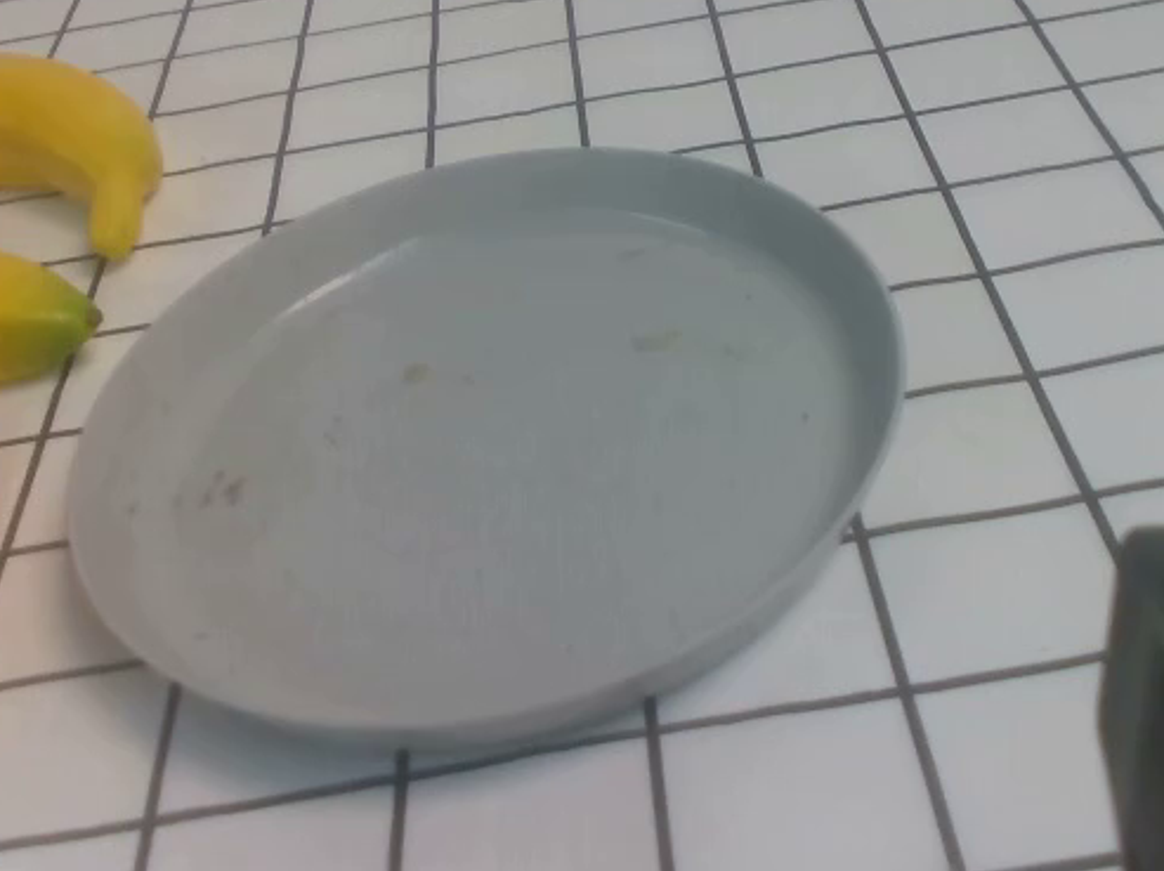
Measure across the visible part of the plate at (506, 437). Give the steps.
Physical span ~ 18.7 cm
Opposite edges: (83, 582), (895, 321)
Span in the image = sqrt((895 - 83)**2 + (582 - 321)**2) = 853 px
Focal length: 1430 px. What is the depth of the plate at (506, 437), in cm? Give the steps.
Distance from the camera = focal length * physical span / span in the image = 1430 * 18.7 / 853 = 31.3 cm
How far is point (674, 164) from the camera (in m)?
0.391
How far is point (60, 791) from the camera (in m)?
0.285
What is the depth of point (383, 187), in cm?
40.0
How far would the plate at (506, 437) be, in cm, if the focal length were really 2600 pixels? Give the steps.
Distance from the camera = focal length * physical span / span in the image = 2600 * 18.7 / 853 = 57.0 cm
